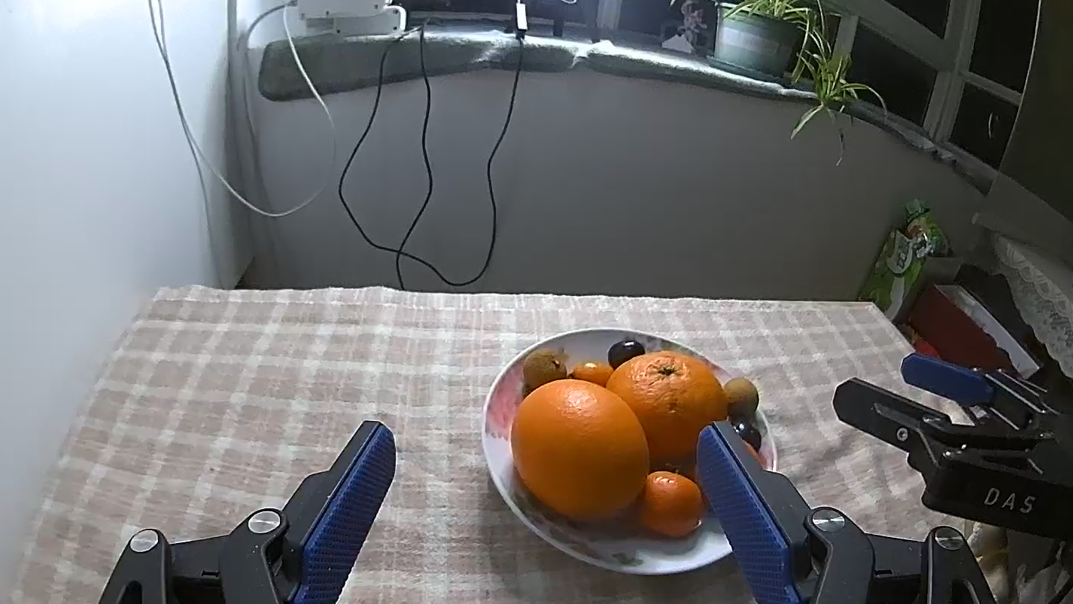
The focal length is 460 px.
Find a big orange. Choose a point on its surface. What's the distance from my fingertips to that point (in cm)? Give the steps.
Where the fingertips would meet: pixel (546, 423), depth: about 13.1 cm
Big orange: pixel (578, 442), depth: about 19.7 cm
Forward = object depth - fingertip depth = 19.7 - 13.1 = 6.6 cm
Right of the fingertips: about 1.4 cm
Down from the fingertips: about 2.6 cm
Straight-line distance = sqrt(forward^2 + right^2 + down^2) = sqrt(6.6^2 + 1.4^2 + 2.6^2) = 7.2 cm
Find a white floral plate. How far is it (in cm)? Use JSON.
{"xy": [620, 547], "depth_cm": 20.2}
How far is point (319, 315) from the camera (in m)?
0.347
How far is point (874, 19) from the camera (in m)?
1.154
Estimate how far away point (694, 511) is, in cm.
20.8
